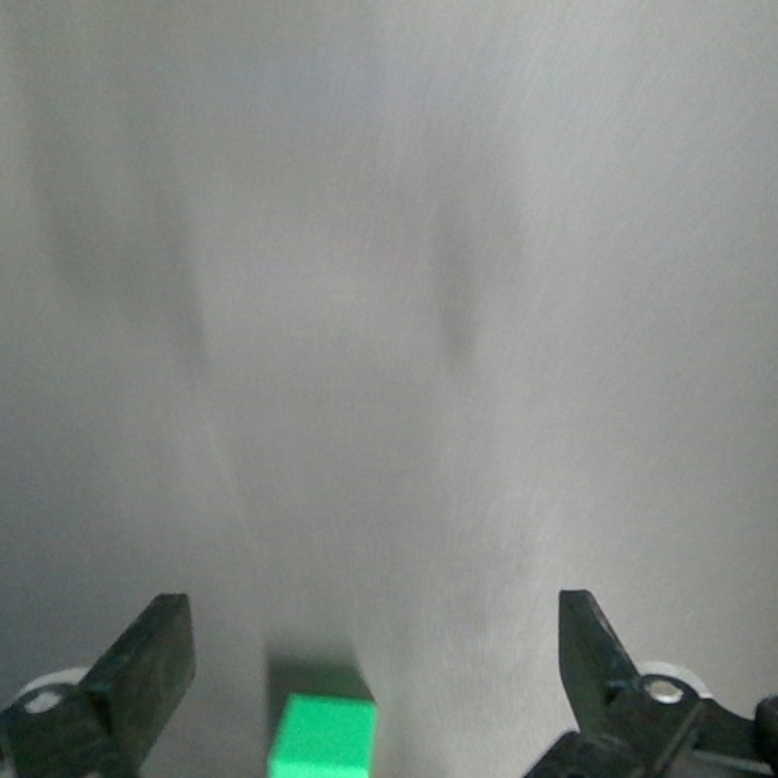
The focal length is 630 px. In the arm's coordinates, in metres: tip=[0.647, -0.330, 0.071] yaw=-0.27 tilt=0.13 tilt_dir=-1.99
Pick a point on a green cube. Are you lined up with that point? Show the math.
Green cube: pixel (326, 733)
Where the gripper would land: (393, 518)
Error right in the image ≈ -0.027 m
Error up in the image ≈ -0.080 m
Image right, in the arm's axes = (cos(yaw), sin(yaw)) = (cos(-0.27), sin(-0.27)) = (0.964, -0.267)
Image up, in the arm's axes = (-sin(yaw), cos(yaw)) = (0.267, 0.964)
Move = error right × image right + error up × image up = -0.027 × (0.964, -0.267) + (-0.080) × (0.267, 0.964) = (-0.047, -0.070) m
New position = tip + move = (0.647, -0.330) + (-0.047, -0.070) = (0.600, -0.400) m
Length of the move = √((-0.047)² + (-0.070)²) = 0.084 m
Lined up (within 0.02 m)? 0.084 ≥ 0.02, so no
